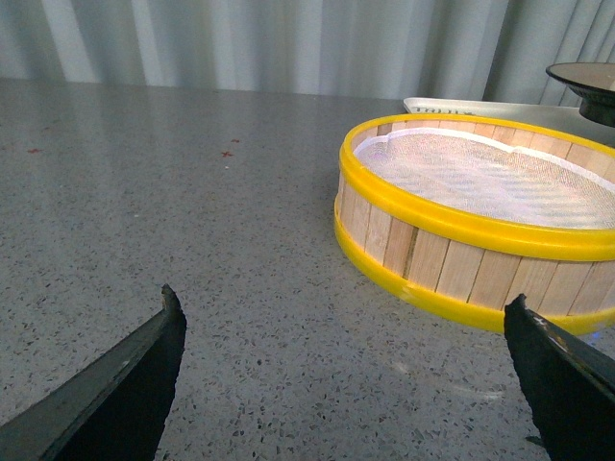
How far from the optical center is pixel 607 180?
11.93 inches

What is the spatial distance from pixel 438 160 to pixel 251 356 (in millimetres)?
264

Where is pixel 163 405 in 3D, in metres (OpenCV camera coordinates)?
(-0.033, 0.039, 0.088)

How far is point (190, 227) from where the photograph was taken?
29.9 centimetres

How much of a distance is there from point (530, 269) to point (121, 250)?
0.256 meters

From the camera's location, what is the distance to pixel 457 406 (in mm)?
176

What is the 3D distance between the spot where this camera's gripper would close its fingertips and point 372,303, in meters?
0.137

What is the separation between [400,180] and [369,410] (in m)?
0.201

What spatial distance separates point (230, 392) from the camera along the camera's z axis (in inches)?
6.95

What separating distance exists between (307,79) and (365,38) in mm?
126

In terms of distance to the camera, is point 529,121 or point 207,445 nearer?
point 207,445

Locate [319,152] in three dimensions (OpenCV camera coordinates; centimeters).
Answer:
(1.5, -10.0, 45.7)

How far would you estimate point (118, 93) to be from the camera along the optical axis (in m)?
0.671

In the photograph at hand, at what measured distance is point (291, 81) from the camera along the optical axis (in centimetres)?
72.4

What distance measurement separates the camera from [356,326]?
21.7cm

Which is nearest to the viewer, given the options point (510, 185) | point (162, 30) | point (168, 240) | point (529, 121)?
point (168, 240)

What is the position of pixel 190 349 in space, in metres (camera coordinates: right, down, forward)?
(-0.060, 0.058, 0.197)

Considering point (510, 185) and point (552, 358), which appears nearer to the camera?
point (552, 358)

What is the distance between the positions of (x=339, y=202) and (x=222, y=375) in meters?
0.149

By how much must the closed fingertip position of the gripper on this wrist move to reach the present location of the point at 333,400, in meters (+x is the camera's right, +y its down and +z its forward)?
(0.003, 0.054, 0.074)

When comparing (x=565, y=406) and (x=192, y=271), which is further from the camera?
(x=192, y=271)

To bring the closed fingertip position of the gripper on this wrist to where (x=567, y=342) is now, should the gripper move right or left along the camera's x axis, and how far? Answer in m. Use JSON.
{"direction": "right", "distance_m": 0.047}

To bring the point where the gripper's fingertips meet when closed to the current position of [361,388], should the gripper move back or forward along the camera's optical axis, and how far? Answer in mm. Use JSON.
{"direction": "forward", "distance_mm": 80}

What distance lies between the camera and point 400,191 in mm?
218

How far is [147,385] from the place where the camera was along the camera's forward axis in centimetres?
8.0

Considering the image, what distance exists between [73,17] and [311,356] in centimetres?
76.9

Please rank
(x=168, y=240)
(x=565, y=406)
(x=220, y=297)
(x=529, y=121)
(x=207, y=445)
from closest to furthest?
(x=565, y=406) < (x=207, y=445) < (x=220, y=297) < (x=168, y=240) < (x=529, y=121)
